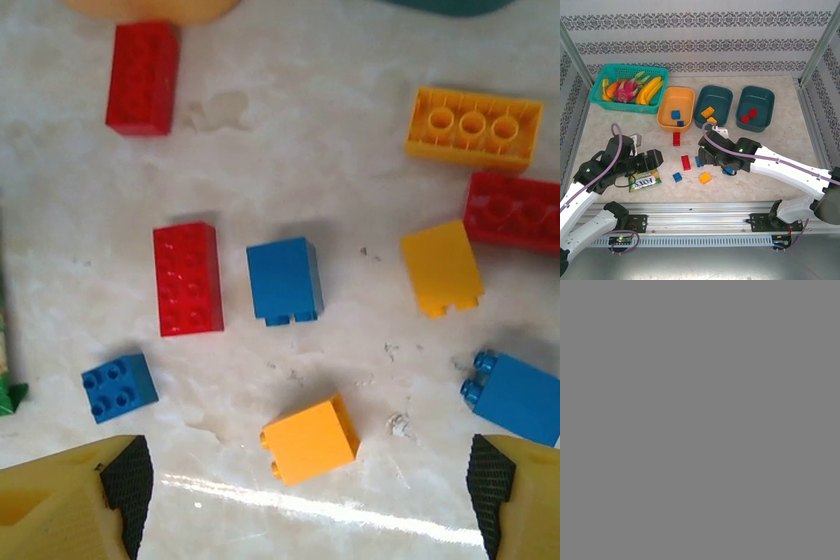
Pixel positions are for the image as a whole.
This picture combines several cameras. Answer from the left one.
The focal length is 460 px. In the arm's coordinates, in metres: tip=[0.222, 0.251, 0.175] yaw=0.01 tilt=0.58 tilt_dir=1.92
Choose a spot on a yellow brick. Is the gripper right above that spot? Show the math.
Yellow brick: at (308, 438)
Where the gripper would land: (373, 376)
Offset right in the picture: about -0.029 m
Offset up in the picture: about -0.028 m
Picture right, in the arm's axes = (cos(yaw), sin(yaw)) = (cos(0.01), sin(0.01)) = (1.000, 0.010)
Picture up, in the arm's axes = (-sin(yaw), cos(yaw)) = (-0.010, 1.000)
Move = offset right * picture right + offset up * picture up = -0.029 * (1.000, 0.010) + (-0.028) * (-0.010, 1.000) = (-0.029, -0.028) m
New position = tip + move = (0.222, 0.251) + (-0.029, -0.028) = (0.193, 0.223) m
Distance to move = sqrt((-0.029)^2 + (-0.028)^2) = 0.040 m
Lined up (within 0.02 m)? 0.040 >= 0.02, so no
